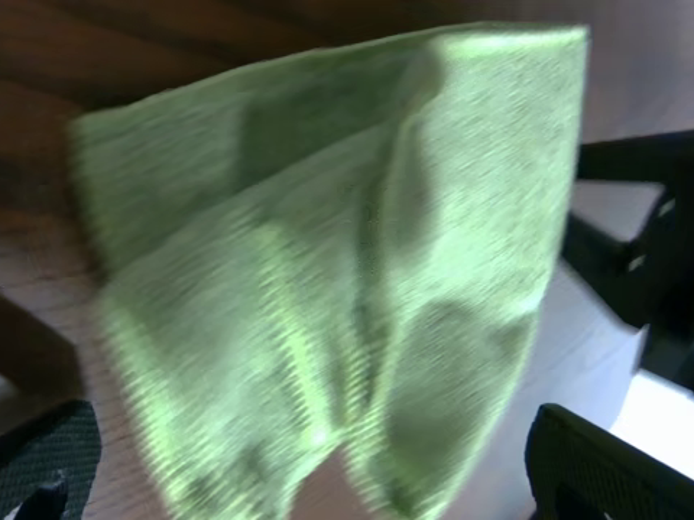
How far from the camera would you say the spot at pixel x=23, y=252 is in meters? 0.081 m.
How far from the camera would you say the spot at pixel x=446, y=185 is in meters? 0.135 m.
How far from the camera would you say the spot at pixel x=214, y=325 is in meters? 0.102 m.
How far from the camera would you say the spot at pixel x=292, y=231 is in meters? 0.111 m.
